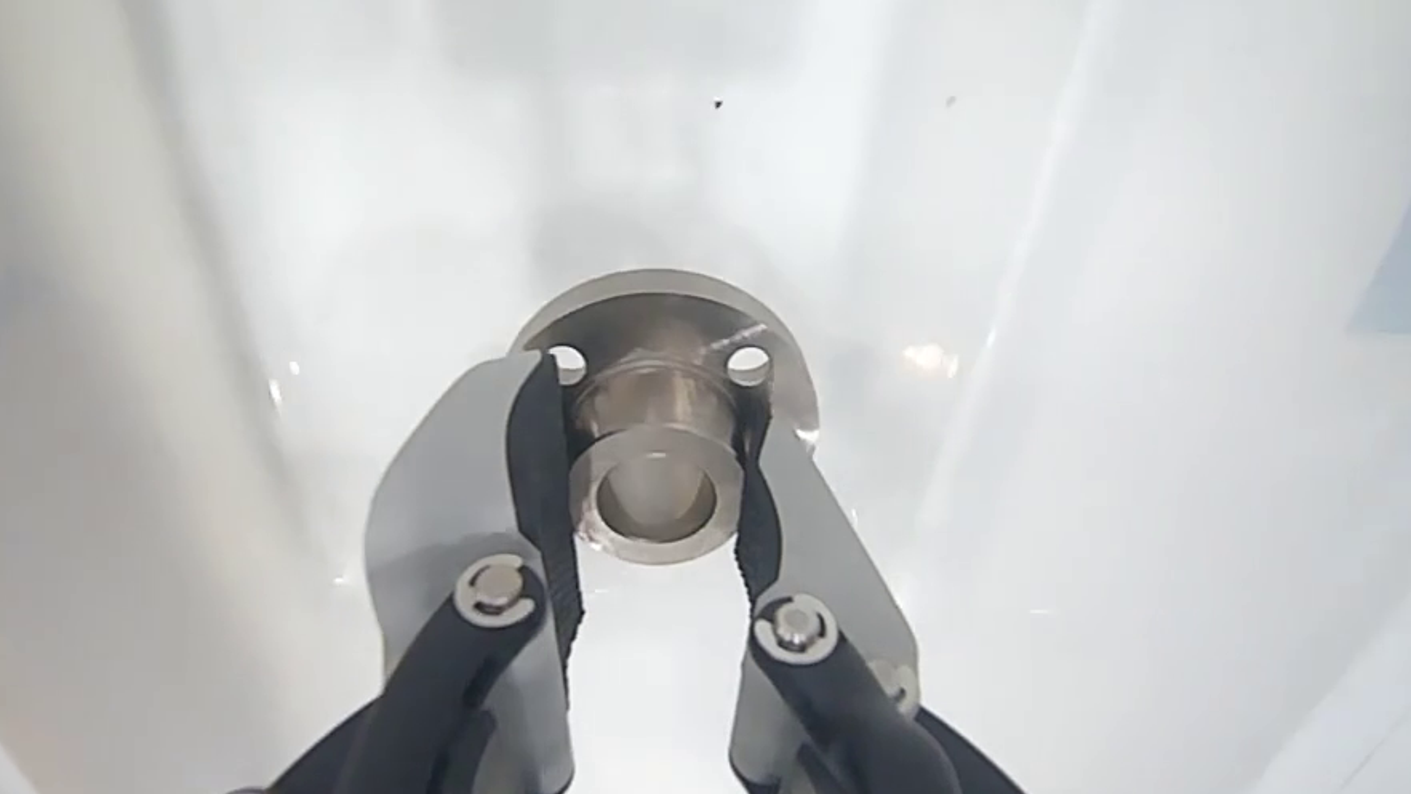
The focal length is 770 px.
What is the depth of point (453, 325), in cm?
17.3
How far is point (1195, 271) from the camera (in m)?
0.163
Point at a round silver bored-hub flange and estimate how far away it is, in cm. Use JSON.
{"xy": [661, 338], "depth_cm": 12.7}
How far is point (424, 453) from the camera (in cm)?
10.5
